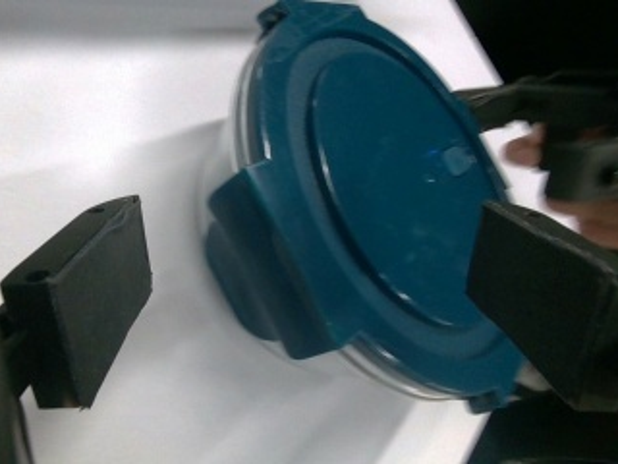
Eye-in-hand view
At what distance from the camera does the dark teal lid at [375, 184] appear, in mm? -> about 136 millimetres
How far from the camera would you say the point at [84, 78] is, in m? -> about 0.157 metres
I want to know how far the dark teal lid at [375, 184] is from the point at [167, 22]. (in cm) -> about 13.7 centimetres
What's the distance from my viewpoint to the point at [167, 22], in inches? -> about 7.7 inches
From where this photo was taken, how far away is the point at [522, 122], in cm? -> about 24.0 centimetres
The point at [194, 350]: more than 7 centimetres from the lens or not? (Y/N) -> Y
